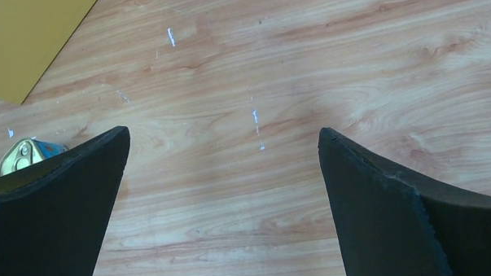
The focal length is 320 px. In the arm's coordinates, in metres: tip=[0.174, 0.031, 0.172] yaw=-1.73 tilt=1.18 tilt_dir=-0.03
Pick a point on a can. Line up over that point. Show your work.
Can: at (28, 151)
Where the gripper would land: (281, 163)
Error right in the image ≈ -0.261 m
Error up in the image ≈ 0.012 m
Image right, in the arm's axes = (cos(yaw), sin(yaw)) = (cos(-1.73), sin(-1.73)) = (-0.159, -0.987)
Image up, in the arm's axes = (-sin(yaw), cos(yaw)) = (0.987, -0.159)
Move = error right × image right + error up × image up = -0.261 × (-0.159, -0.987) + 0.012 × (0.987, -0.159) = (0.053, 0.256) m
Target = tip + move = (0.174, 0.031) + (0.053, 0.256) = (0.227, 0.287) m
Distance to move = √(0.053² + 0.256²) = 0.261 m
Lined up before moving (within 0.02 m)? 0.261 ≥ 0.02, so no
